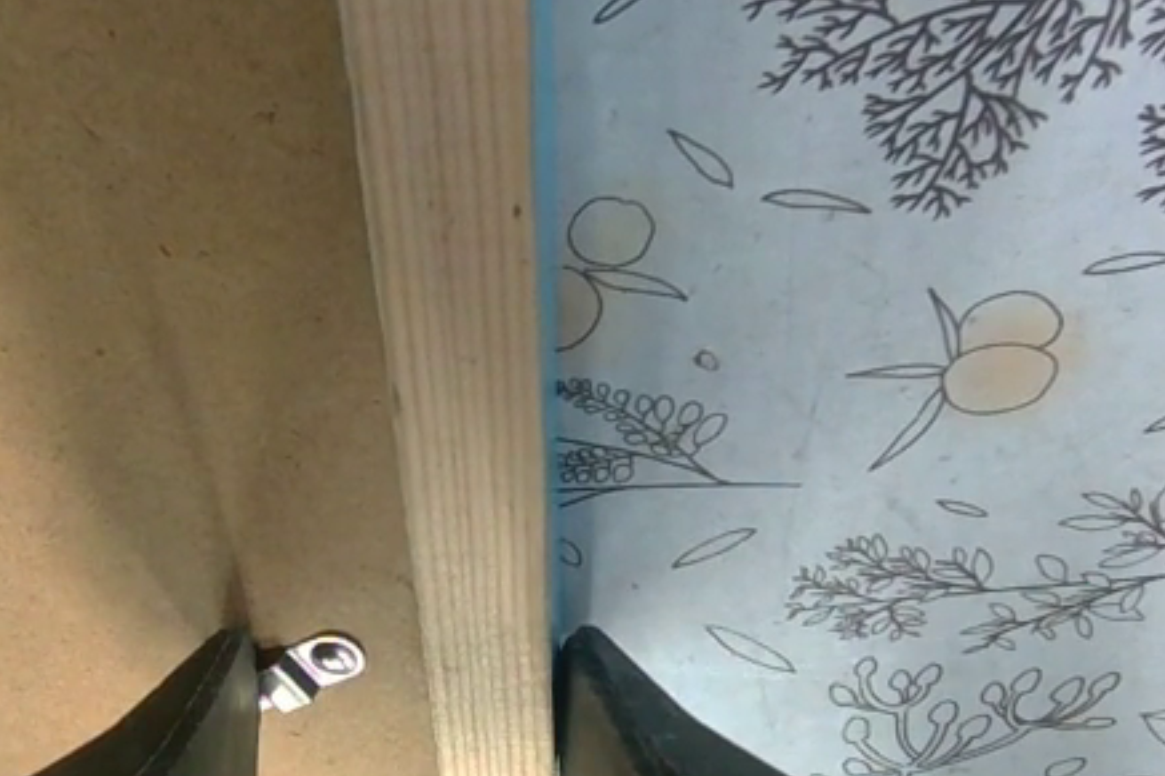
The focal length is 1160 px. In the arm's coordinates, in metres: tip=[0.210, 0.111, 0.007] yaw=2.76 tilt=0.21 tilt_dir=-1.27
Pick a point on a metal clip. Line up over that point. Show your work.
Metal clip: at (305, 668)
Spot straight below the gripper: (407, 650)
Error right in the picture ≈ -0.013 m
Error up in the picture ≈ -0.004 m
Picture right, in the arm's axes = (cos(yaw), sin(yaw)) = (cos(2.76), sin(2.76)) = (-0.928, 0.372)
Picture up, in the arm's axes = (-sin(yaw), cos(yaw)) = (-0.372, -0.928)
Move = error right * picture right + error up * picture up = -0.013 * (-0.928, 0.372) + (-0.004) * (-0.372, -0.928) = (0.014, -0.001) m
New position = tip + move = (0.210, 0.111) + (0.014, -0.001) = (0.224, 0.110) m
Length of the move = sqrt(0.014^2 + (-0.001)^2) = 0.014 m
Lined up to begin with (within 0.02 m)? 0.014 < 0.02, so yes
